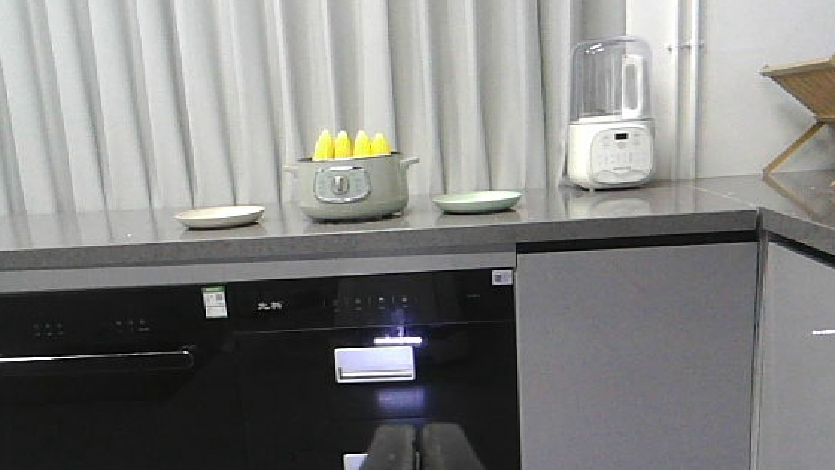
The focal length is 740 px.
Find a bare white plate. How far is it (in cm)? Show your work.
Position in the image: (216, 217)
Edge pixels: (175, 217), (260, 217)
Span in pixels = 260 − 175 = 85 px
Actual span ≈ 18.9 cm
Distance from the camera = focal length × actual span / span in pixels = 740 × 18.9 / 85 = 164.5 cm
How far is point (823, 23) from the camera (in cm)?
188.0
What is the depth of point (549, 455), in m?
1.552
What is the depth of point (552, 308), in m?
1.465
